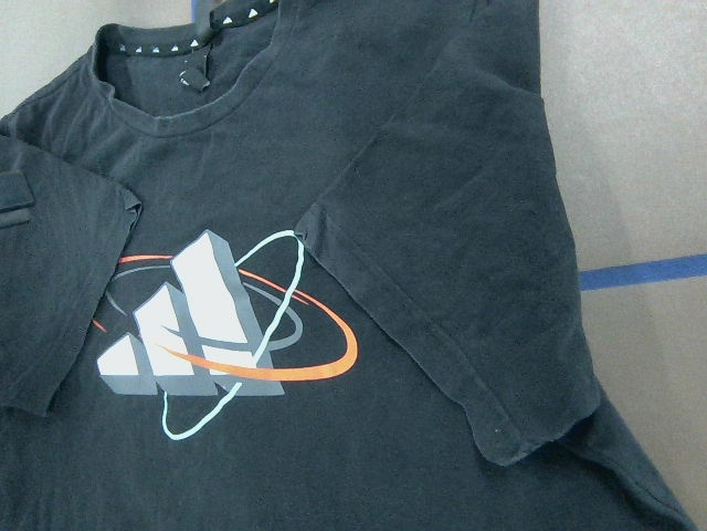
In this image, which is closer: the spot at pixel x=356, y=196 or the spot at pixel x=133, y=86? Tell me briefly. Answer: The spot at pixel x=356, y=196 is closer.
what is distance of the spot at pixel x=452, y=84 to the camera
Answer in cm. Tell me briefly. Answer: It's roughly 29.6cm from the lens.
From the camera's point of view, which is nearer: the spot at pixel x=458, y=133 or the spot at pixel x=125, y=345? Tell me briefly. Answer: Closer: the spot at pixel x=458, y=133
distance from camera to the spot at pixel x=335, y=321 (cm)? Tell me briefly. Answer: Maybe 31.3cm.
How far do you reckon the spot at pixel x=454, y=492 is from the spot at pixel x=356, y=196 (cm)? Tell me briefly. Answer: Around 17.6cm, point to point.
